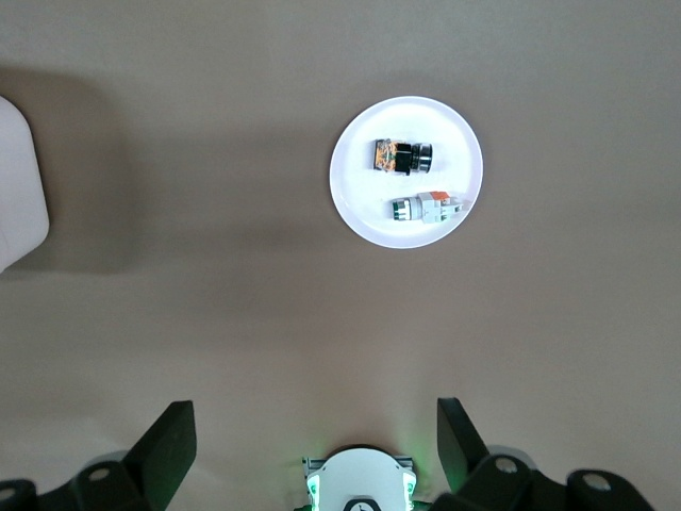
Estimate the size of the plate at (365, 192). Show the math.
Actual size ≈ 18.4 cm
Edge pixels: (330, 172), (482, 172)
Size in pixels = 482 − 330 = 152 px
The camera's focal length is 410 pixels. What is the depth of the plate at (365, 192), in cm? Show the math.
Depth = focal length × actual size / size in pixels = 410 × 18.4 / 152 = 49.6 cm
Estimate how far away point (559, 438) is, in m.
0.678
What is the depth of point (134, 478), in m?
0.110
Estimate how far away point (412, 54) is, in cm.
45.7
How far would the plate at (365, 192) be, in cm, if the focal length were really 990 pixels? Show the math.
Depth = focal length × actual size / size in pixels = 990 × 18.4 / 152 = 119.8 cm
